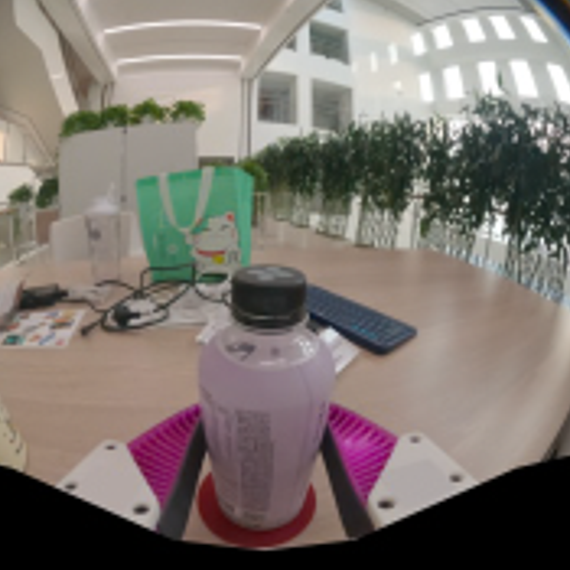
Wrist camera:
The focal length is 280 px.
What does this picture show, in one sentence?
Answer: A gripper with magenta fingers is around a bottle of pale purple liquid at a wooden table that also holds a green bag, a keyboard and tangled cables, with leafy plants in the background.
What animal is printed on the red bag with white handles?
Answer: The bag is green, not red, and it has a white cat printed on it.
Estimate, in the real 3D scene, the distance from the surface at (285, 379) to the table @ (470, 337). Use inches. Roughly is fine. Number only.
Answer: 19
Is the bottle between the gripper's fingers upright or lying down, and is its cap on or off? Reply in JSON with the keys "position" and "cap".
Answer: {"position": "upright", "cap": "on"}
